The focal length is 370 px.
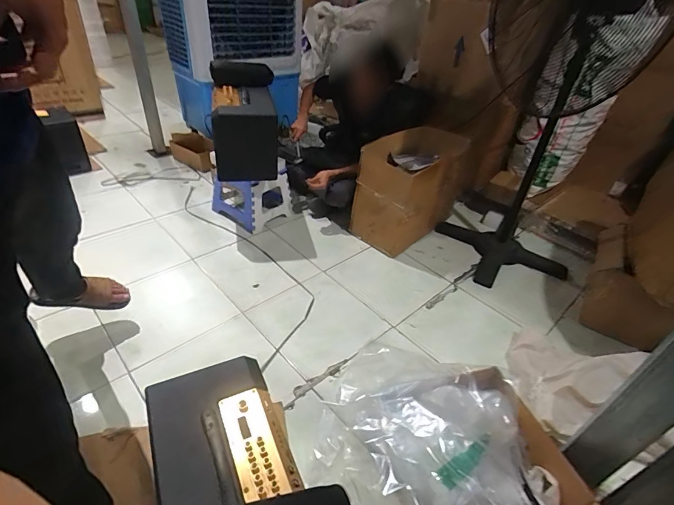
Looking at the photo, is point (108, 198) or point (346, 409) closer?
point (346, 409)

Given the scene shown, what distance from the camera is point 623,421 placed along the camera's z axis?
81.6cm

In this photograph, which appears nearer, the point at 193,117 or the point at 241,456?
the point at 241,456

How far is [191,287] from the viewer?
4.840ft

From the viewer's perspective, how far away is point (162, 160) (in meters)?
2.269

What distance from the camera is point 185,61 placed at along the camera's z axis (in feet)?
7.013

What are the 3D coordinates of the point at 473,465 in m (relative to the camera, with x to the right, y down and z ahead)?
(0.297, 0.466, 0.809)

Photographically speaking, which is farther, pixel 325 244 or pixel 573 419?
pixel 325 244

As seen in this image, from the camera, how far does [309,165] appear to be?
2.222m

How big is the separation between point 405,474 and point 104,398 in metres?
0.839

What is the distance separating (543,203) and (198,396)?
6.016 ft

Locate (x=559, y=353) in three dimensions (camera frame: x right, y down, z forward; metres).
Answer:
(0.766, 0.350, 1.279)

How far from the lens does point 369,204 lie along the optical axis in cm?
165.7

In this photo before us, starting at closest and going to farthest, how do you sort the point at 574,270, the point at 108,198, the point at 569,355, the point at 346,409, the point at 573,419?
the point at 346,409, the point at 573,419, the point at 569,355, the point at 574,270, the point at 108,198

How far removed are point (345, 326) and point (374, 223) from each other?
1.708ft

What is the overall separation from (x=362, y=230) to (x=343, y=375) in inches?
29.33

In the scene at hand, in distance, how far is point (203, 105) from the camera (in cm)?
215.8

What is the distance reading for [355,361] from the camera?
1.220m

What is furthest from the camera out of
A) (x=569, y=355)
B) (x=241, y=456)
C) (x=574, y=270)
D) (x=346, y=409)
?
(x=574, y=270)

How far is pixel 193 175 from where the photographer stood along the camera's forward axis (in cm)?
209.7

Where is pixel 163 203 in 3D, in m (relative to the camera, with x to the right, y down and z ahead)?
(-0.891, -0.254, 1.910)

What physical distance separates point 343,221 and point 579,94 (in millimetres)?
1089

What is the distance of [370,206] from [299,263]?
40.6cm
